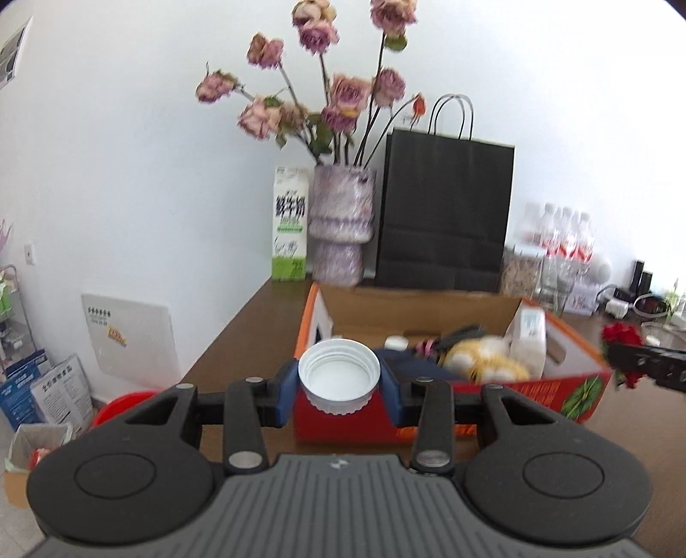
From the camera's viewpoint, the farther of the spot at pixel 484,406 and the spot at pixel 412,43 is the spot at pixel 412,43.
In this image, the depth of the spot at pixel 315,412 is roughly 24.1 centimetres.
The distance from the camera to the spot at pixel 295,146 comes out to 68.3 centimetres.
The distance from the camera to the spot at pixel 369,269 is 72.9 centimetres.
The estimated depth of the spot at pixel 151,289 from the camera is 83.9 centimetres.
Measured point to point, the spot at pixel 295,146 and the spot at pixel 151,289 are 58.9 centimetres apart.
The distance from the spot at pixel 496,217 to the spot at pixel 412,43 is 44.8 centimetres.
